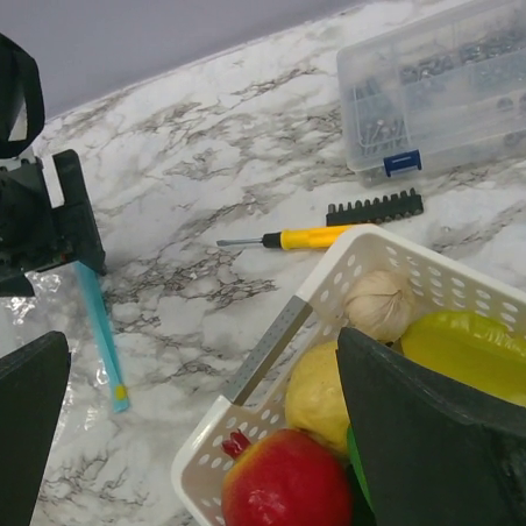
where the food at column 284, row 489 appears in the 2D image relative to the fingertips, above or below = below
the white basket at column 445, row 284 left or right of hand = right
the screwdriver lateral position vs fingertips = right by 9.3 centimetres
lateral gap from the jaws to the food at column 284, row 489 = right by 4.1 centimetres
